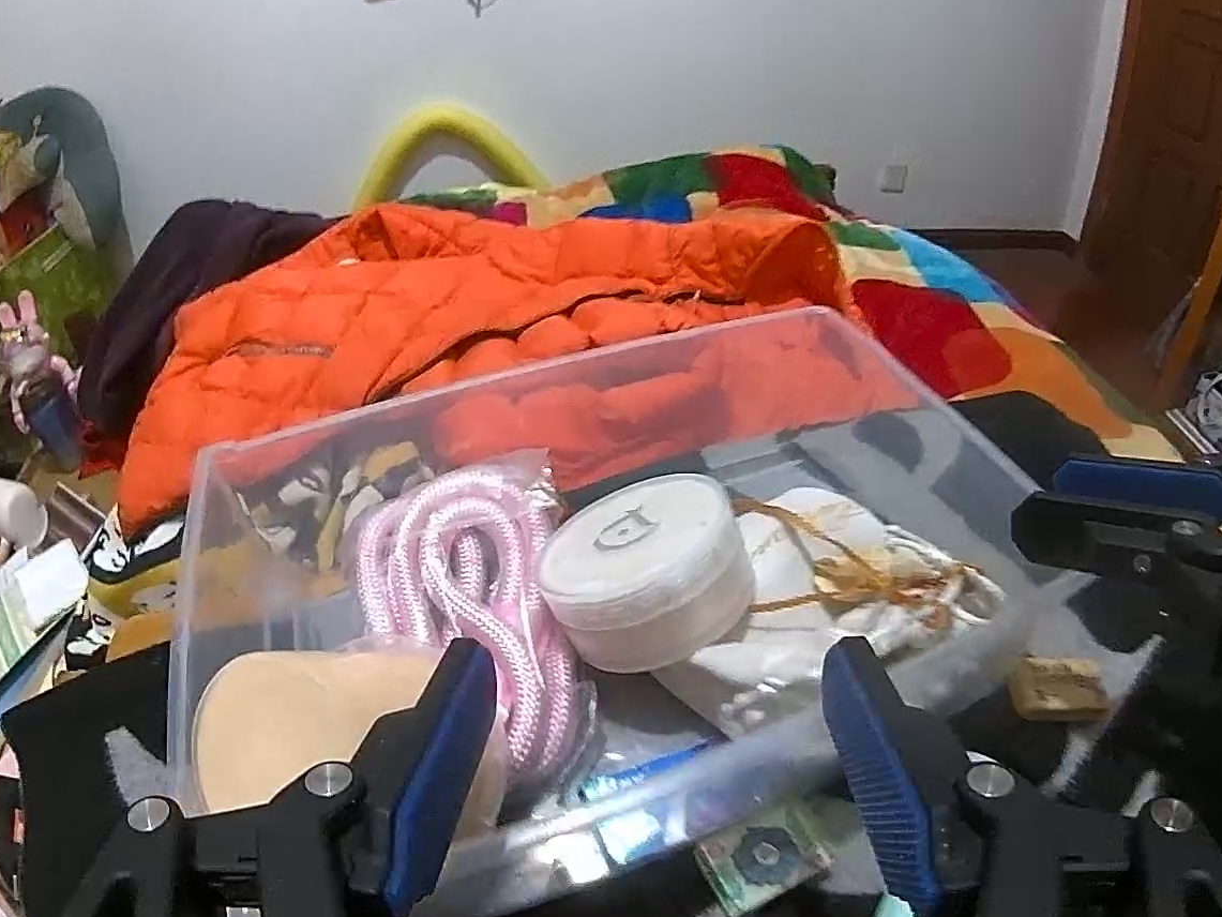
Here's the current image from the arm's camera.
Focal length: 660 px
object width the round white container at pixel <651, 569>	5.9 cm.
shallower of the round white container at pixel <651, 569> and the tan pouch at pixel <308, 724>	The tan pouch.
the flat green packet at pixel <764, 858> camera range	16.1 cm.
